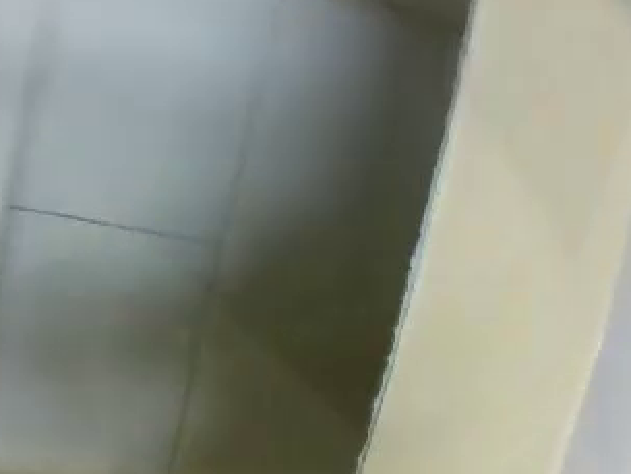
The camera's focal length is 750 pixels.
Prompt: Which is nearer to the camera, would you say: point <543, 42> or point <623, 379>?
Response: Point <543, 42> is in front.

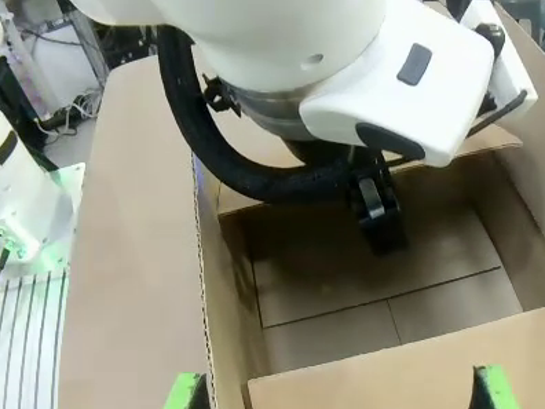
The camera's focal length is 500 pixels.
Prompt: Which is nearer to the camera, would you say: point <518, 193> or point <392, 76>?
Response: Point <392, 76> is in front.

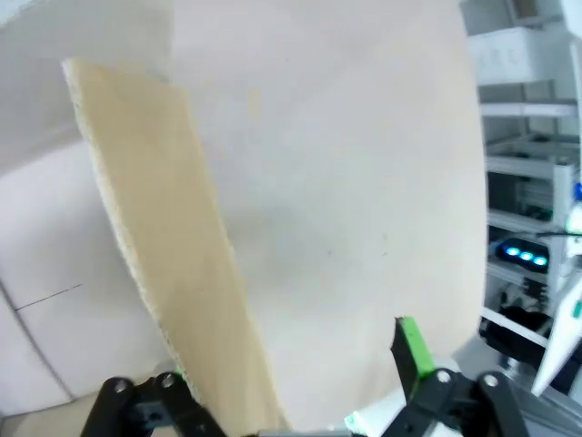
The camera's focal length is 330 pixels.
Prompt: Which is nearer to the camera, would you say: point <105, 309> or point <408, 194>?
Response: Point <105, 309> is in front.

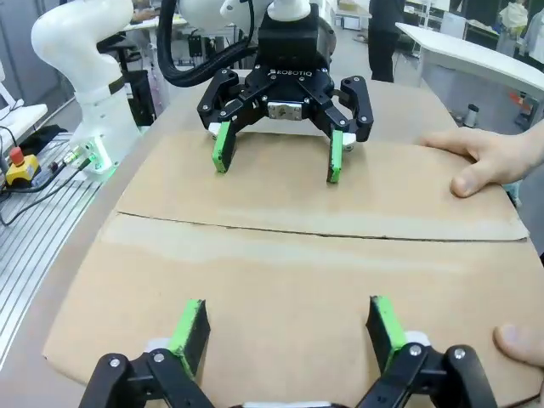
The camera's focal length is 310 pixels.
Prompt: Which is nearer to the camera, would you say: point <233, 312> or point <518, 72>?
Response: Point <233, 312> is in front.

